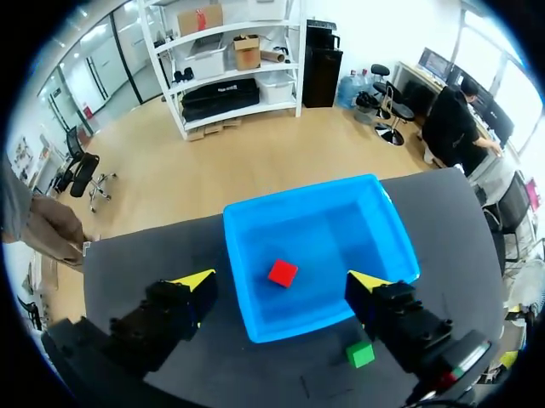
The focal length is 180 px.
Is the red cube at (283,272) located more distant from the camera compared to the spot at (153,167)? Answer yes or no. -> no
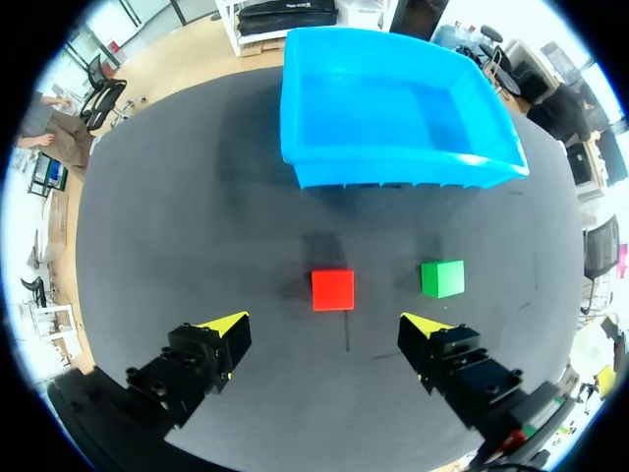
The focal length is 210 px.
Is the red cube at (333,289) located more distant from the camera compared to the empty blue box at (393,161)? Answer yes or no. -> yes
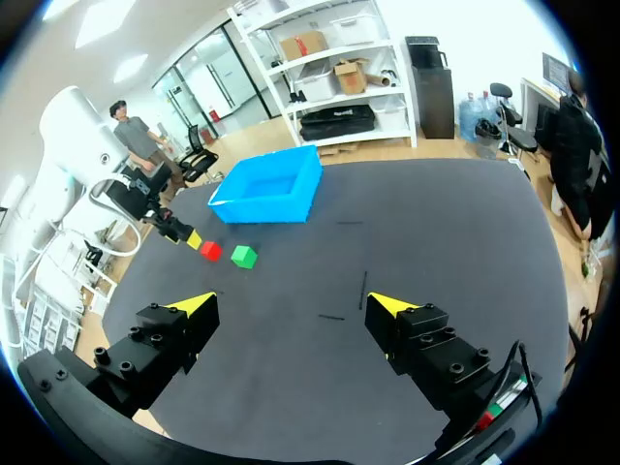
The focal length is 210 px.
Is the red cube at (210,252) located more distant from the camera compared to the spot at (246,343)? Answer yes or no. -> yes
